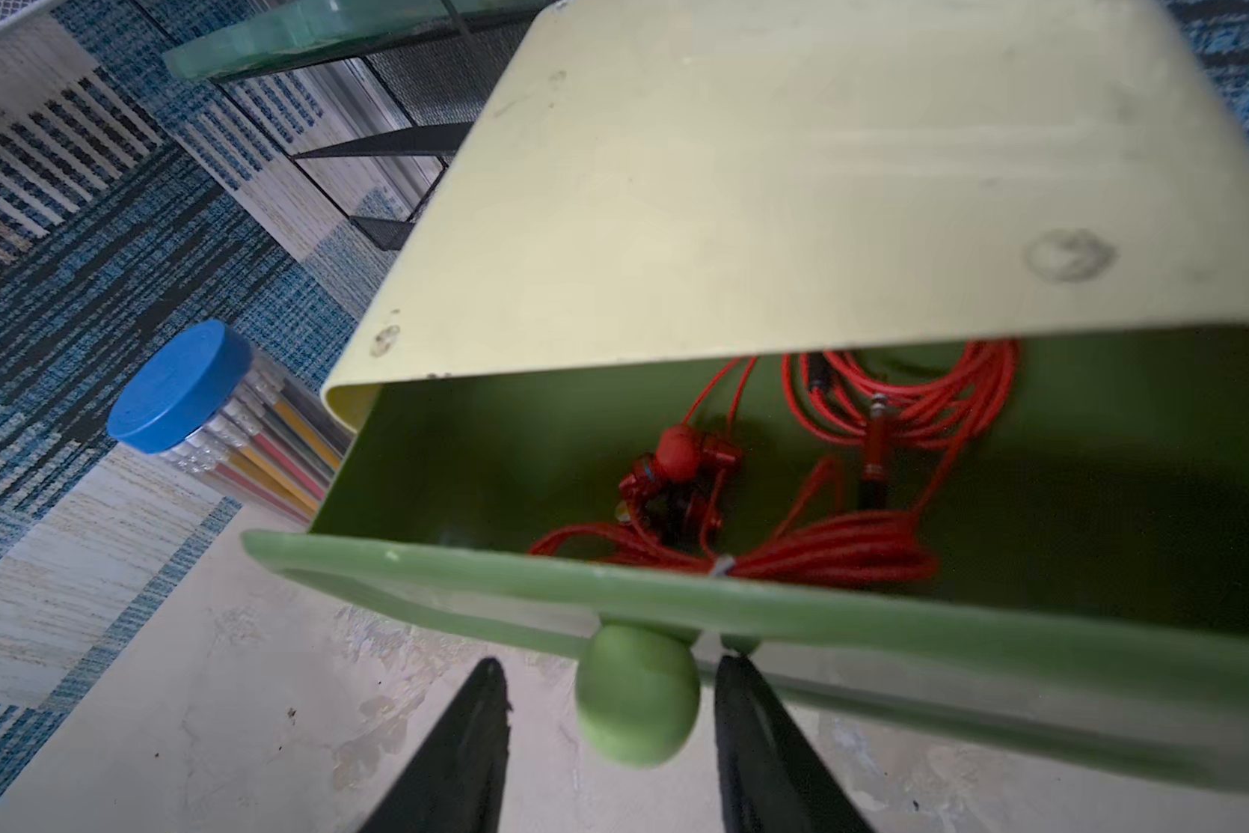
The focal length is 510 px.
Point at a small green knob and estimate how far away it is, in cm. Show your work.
Pixel: (637, 682)
Opposite edges: (576, 685), (698, 708)
Size in pixels = √((698 − 576)² + (708 − 685)²) = 124 px
True size ≈ 2.2 cm
Distance from the camera = focal length × true size ÷ size in pixels = 510 × 2.2 ÷ 124 = 9.0 cm
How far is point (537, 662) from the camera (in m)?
0.312
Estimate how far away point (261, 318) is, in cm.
56.1
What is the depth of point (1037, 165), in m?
0.081
